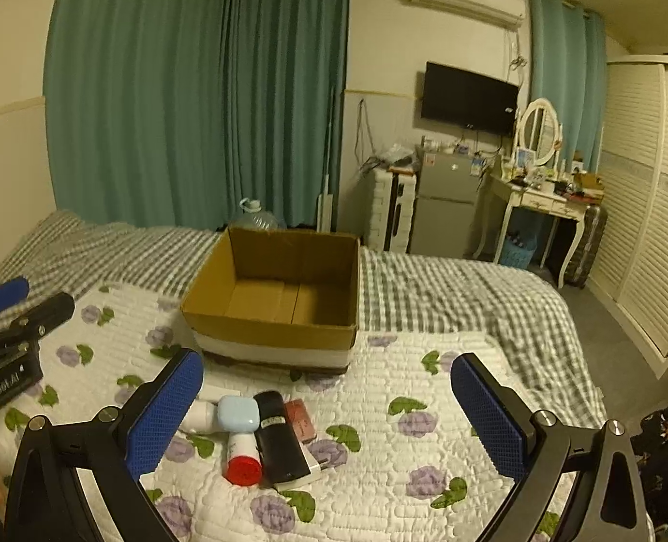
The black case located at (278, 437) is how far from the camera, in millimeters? about 281 mm
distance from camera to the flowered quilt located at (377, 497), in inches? about 9.4 in
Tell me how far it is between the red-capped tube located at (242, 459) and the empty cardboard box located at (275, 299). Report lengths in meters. about 0.290 m
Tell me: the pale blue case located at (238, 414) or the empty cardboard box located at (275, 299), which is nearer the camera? the pale blue case
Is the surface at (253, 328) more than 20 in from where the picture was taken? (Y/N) N
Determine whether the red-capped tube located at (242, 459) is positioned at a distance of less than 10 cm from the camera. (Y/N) N
